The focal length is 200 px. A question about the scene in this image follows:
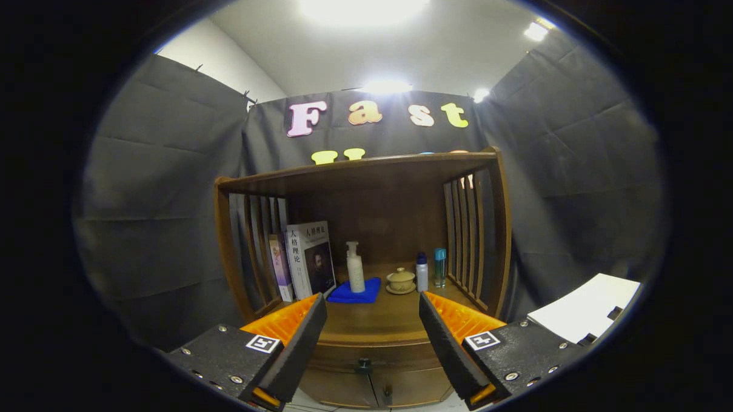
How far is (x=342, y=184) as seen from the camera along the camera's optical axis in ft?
1.603

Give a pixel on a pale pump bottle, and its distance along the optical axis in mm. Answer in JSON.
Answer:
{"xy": [355, 266], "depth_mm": 531}

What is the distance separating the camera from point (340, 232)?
642 mm

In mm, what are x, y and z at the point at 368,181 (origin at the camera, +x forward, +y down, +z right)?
(471, -67, 4)

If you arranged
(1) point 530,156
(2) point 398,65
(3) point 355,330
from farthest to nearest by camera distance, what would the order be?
1. (2) point 398,65
2. (1) point 530,156
3. (3) point 355,330

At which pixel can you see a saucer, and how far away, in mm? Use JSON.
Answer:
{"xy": [393, 292], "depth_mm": 501}

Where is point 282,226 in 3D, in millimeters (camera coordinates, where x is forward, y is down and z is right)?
(592, 73, -267)

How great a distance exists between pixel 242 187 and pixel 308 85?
2.246 metres

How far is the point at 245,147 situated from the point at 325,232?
3.097 feet

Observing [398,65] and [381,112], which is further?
[398,65]

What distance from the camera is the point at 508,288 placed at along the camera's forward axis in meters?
0.848

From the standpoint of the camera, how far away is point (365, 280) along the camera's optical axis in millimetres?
618

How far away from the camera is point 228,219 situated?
34.2 cm

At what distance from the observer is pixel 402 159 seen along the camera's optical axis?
0.991 ft

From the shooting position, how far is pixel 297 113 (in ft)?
3.758

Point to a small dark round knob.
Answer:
(364, 364)

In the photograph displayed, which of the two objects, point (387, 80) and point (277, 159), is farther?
point (387, 80)

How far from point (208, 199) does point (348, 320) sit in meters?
0.920

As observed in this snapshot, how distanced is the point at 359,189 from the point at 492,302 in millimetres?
510

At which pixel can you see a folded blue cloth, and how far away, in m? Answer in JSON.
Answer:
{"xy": [356, 291], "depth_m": 0.518}

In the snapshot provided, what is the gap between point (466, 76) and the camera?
1.555m

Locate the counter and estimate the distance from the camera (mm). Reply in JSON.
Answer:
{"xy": [376, 318], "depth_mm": 388}
